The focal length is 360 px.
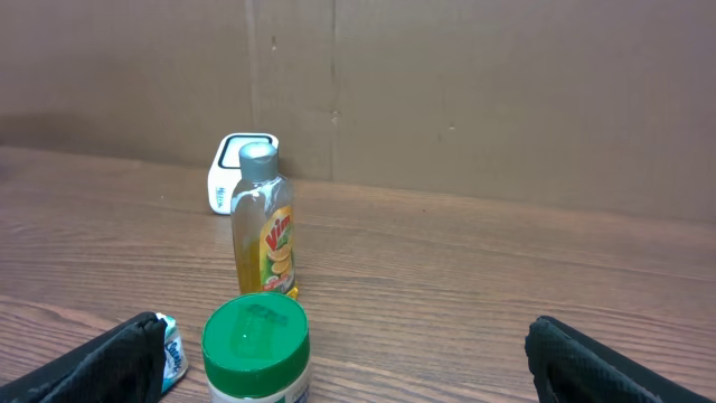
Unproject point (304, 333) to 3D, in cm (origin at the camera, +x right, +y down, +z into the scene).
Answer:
(-3.0, 8.0, 21.7)

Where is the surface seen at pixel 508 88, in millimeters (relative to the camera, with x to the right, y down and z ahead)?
(229, -165, 539)

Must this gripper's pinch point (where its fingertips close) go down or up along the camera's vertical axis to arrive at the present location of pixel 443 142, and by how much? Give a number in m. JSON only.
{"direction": "up", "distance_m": 0.128}

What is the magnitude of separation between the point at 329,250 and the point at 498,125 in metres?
0.329

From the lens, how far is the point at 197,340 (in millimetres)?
321

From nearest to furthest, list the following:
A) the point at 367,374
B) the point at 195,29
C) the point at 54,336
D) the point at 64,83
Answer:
the point at 367,374 < the point at 54,336 < the point at 195,29 < the point at 64,83

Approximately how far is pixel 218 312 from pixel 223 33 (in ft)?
1.682

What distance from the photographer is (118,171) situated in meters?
0.663

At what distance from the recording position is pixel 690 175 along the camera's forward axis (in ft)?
1.761

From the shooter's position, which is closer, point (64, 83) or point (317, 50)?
point (317, 50)

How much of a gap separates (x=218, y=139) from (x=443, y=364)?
1.813ft

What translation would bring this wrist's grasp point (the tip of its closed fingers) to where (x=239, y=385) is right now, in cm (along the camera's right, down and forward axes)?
(-6.2, 6.6, 10.1)

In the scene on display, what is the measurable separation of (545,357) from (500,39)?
1.735 feet

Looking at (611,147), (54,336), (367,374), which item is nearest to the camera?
(367,374)

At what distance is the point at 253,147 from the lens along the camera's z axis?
288 millimetres

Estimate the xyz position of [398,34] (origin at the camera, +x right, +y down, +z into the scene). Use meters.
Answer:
(0.065, -0.246, 0.537)

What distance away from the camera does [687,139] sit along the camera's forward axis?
51.8cm

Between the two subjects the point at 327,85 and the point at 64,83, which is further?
the point at 64,83

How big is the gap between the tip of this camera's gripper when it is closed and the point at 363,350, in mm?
243

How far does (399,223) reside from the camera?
52.7 centimetres

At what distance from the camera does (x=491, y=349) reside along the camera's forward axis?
32.2 centimetres

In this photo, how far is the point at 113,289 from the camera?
0.377m

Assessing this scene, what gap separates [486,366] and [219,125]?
22.61 inches

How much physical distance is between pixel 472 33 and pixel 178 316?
0.516m

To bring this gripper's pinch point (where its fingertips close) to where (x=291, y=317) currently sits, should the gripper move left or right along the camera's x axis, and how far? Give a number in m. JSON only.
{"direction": "left", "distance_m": 0.040}

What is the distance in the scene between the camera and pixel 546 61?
0.514 m
